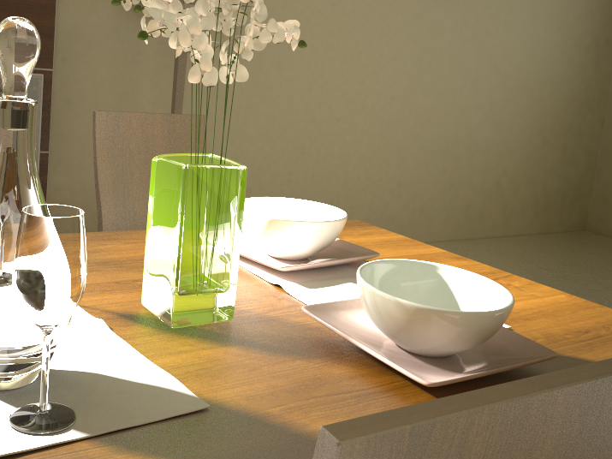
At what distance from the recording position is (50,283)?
29.6 inches

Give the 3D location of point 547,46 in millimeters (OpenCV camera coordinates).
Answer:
(1850, -1405, 5866)

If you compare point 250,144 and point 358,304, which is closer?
point 358,304

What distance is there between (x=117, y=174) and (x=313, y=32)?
2726 millimetres

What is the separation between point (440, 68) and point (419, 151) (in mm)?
581

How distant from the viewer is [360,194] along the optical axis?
200 inches

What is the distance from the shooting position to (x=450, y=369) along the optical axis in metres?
1.09

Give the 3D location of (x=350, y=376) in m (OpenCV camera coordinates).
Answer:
(0.06, 0.20, 1.05)

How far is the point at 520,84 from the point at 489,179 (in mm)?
756

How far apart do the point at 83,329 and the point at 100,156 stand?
3.42 feet

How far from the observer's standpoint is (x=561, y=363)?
3.93 feet

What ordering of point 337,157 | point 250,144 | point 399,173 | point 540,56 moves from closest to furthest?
point 250,144 < point 337,157 < point 399,173 < point 540,56

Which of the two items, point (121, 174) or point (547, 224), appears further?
point (547, 224)

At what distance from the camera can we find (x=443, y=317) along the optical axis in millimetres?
1042

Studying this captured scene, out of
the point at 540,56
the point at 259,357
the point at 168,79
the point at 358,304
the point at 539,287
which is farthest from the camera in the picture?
the point at 540,56

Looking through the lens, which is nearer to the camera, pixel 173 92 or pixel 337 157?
pixel 173 92

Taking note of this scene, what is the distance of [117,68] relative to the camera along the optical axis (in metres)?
3.84

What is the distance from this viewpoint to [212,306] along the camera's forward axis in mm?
1173

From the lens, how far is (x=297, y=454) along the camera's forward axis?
831 millimetres

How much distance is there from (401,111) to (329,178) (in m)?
0.72

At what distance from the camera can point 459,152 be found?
5550 millimetres

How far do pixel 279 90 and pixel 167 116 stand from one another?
2.38 m

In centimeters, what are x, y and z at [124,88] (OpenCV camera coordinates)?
(-95, -73, 389)
